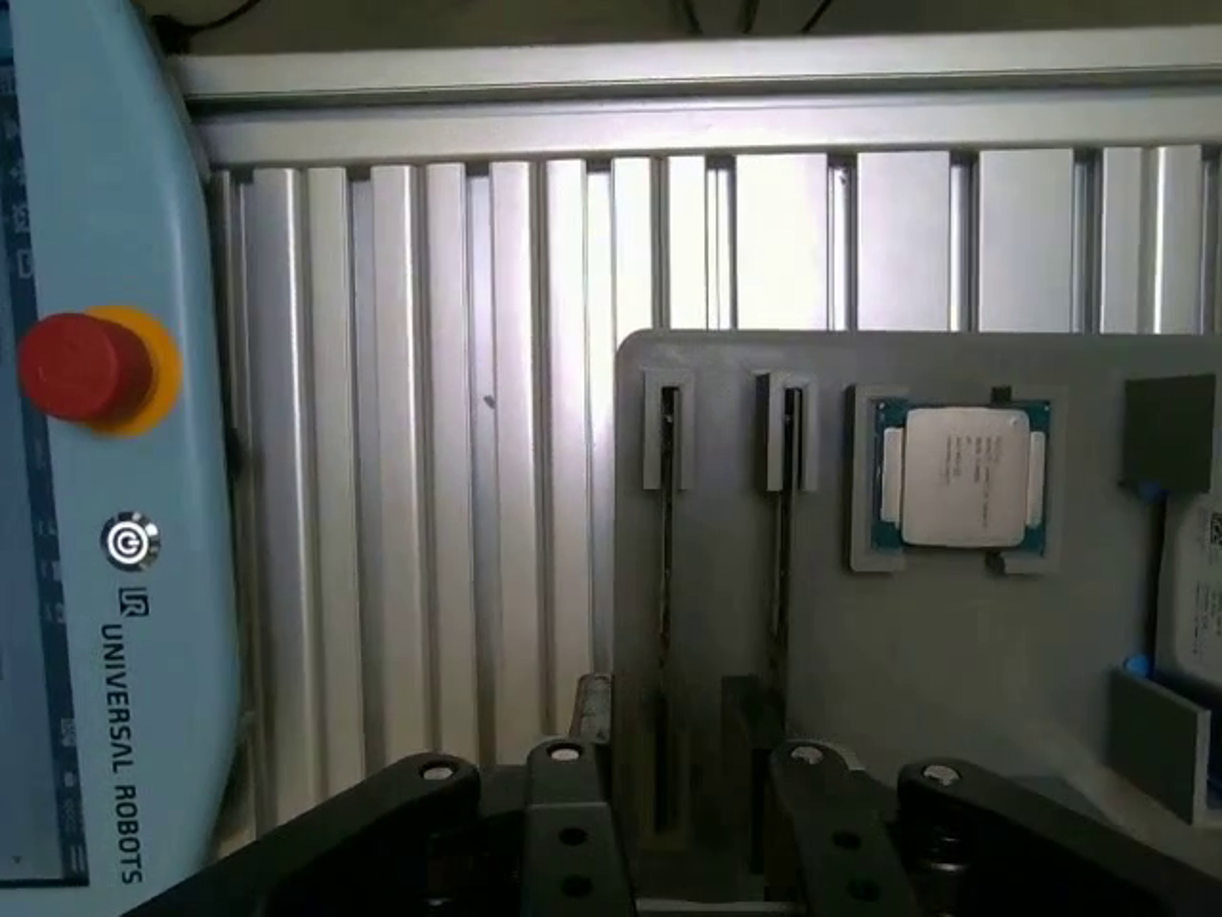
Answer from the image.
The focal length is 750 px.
1. If a text caption were centered exactly between the square silver processor chip at x=965, y=453 and the red stop button at x=83, y=367, on which side of the caption would the red stop button at x=83, y=367 be: left or right?
[A] right
[B] left
[B]
2. After rotating the image 180 degrees, is the square silver processor chip at x=965, y=453 on the right or left of the red stop button at x=83, y=367?
[A] right
[B] left
[B]
